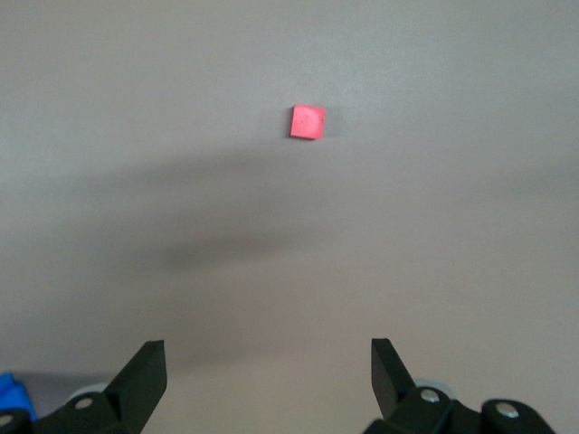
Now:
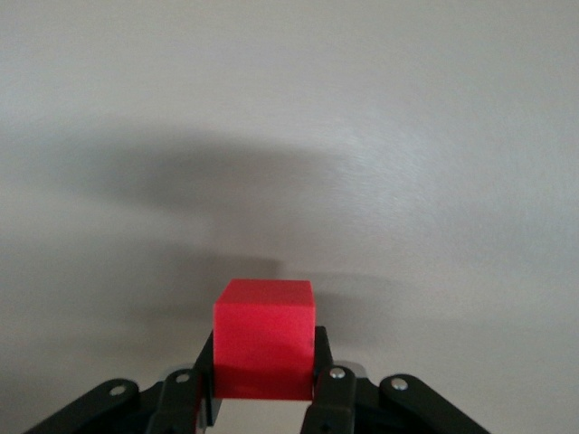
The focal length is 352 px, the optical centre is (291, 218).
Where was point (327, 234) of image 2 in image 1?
[302, 94]
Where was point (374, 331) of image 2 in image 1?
[337, 129]
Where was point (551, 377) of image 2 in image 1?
[423, 122]
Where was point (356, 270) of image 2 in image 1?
[320, 105]
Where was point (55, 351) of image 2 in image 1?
[210, 186]
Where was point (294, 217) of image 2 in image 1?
[286, 91]
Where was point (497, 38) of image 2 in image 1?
out of view
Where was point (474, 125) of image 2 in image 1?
[346, 22]
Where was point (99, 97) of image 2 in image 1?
[191, 71]
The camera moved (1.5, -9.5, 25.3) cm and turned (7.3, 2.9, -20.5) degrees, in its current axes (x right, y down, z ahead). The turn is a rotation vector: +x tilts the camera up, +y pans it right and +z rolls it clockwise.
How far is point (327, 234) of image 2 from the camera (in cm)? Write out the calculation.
In image 1: (302, 94)
Lens distortion: small
Without the rotation = (302, 94) rotated by (-7.3, -2.9, 20.5) degrees = (318, 150)
Shift in y = 150 - 234 = -84 px
Pixels from centre = 150 - 218 = -68 px
Depth = (focal length × move down - pixels from centre × move ahead) / shift = (352 × (-9.5) - (-68) × 25.3) / (-84) = (-3344 - (-1720.4)) / (-84) = -1623.6 / (-84) = 19.3 cm
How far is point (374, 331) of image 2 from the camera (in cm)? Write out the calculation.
In image 1: (337, 129)
Lens distortion: small
Without the rotation = (337, 129) rotated by (-7.3, -2.9, 20.5) degrees = (338, 193)
Shift in y = 193 - 331 = -138 px
Pixels from centre = 193 - 218 = -25 px
Depth = (focal length × move down - pixels from centre × move ahead) / shift = (352 × (-9.5) - (-25) × 25.3) / (-138) = (-3344 - (-632.5)) / (-138) = -2711.5 / (-138) = 19.6 cm
